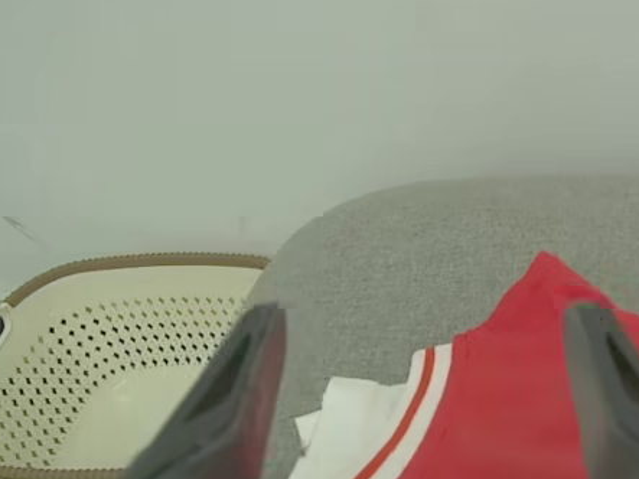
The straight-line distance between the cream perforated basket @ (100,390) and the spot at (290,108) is 36.8 cm.
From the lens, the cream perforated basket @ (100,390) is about 69.4 cm away.
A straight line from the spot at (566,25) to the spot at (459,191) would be 13.6 cm long.
